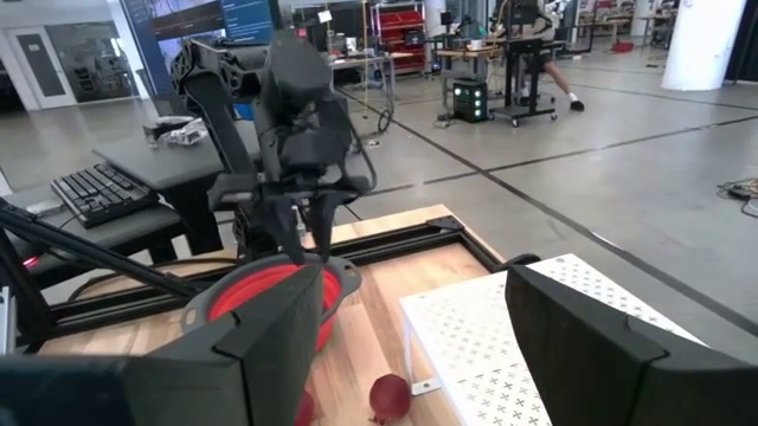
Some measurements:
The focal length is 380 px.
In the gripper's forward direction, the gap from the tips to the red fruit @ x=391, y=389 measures 23.1 cm.
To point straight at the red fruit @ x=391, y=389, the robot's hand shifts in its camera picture down.
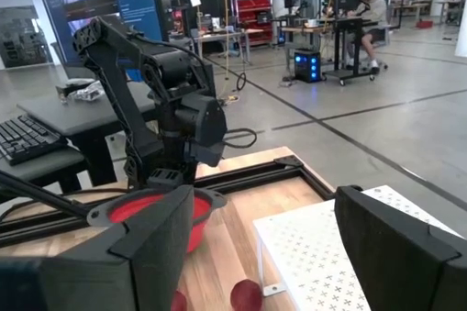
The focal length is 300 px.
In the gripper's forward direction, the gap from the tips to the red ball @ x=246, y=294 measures 22.2 cm.
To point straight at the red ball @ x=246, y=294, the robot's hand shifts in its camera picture down.
